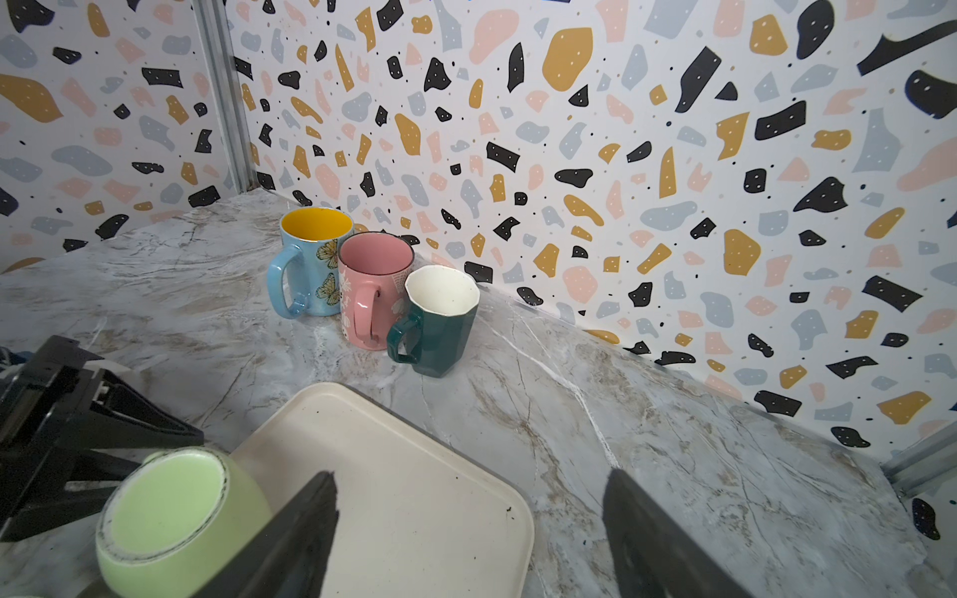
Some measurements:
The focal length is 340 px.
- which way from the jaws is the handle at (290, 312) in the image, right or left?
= left
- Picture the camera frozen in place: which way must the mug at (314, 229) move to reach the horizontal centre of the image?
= right
